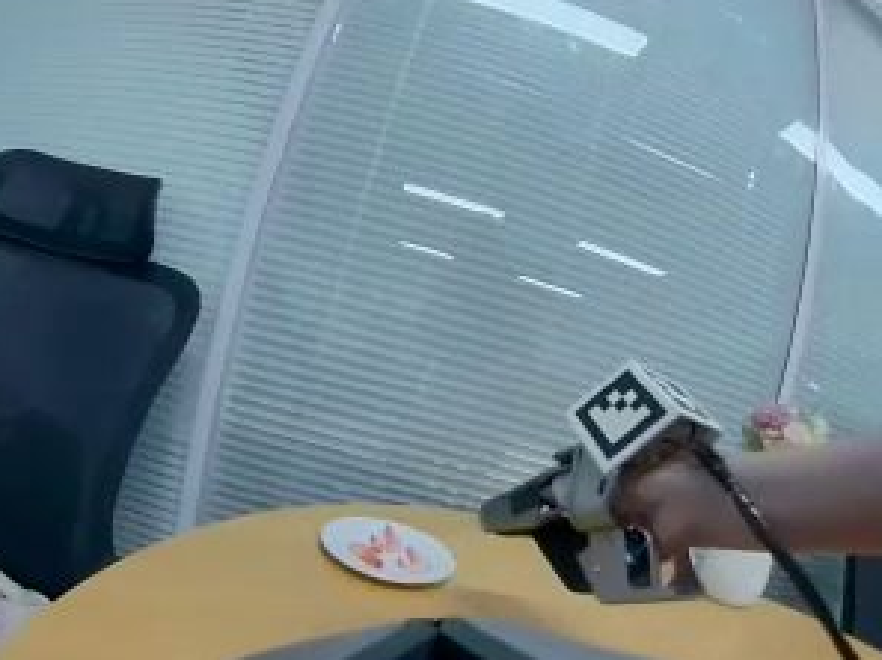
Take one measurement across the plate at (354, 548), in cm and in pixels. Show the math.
True size ≈ 15.5 cm
Edges: (321, 530), (453, 574)
Size in pixels = √((453 − 321)² + (574 − 530)²) = 139 px
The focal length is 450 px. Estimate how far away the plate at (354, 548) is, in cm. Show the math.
Distance from the camera = focal length × true size ÷ size in pixels = 450 × 15.5 ÷ 139 = 50.2 cm
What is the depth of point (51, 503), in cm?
55.1
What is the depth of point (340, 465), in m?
0.78
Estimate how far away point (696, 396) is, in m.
0.78
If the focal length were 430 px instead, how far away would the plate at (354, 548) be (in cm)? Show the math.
Distance from the camera = focal length × true size ÷ size in pixels = 430 × 15.5 ÷ 139 = 47.9 cm
